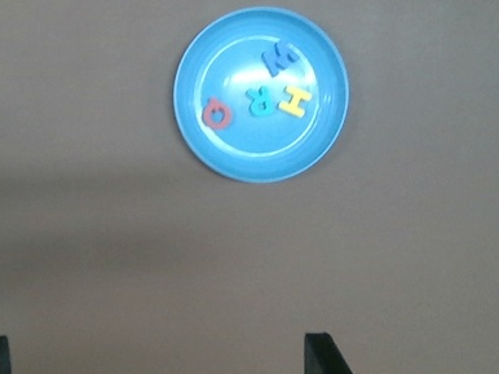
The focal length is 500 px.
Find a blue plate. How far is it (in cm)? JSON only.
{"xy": [208, 130], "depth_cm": 58.3}
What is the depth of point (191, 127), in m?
0.578
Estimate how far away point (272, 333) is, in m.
0.615
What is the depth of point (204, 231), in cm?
60.5
